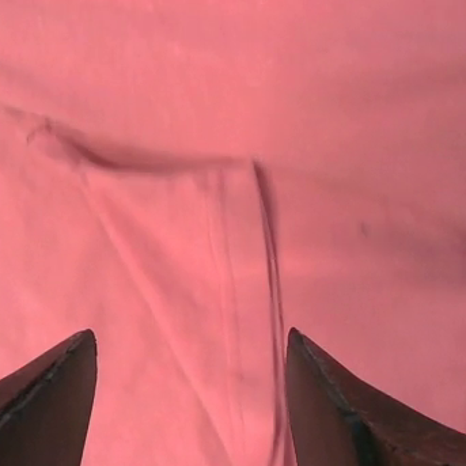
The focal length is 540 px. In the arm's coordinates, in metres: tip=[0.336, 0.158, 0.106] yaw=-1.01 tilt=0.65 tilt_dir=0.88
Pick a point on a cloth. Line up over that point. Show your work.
Cloth: pixel (189, 158)
Going straight down, the gripper lands at: (246, 267)
Gap right in the image ≈ -0.024 m
Gap up in the image ≈ 0.046 m
Image right, in the arm's axes = (cos(yaw), sin(yaw)) = (cos(-1.01), sin(-1.01)) = (0.532, -0.847)
Image up, in the arm's axes = (-sin(yaw), cos(yaw)) = (0.847, 0.532)
Move = gap right × image right + gap up × image up = -0.024 × (0.532, -0.847) + 0.046 × (0.847, 0.532) = (0.026, 0.045) m
New position = tip + move = (0.336, 0.158) + (0.026, 0.045) = (0.362, 0.203) m
Distance to move = √(0.026² + 0.045²) = 0.052 m
Lined up already (within 0.02 m)? 0.052 ≥ 0.02, so no
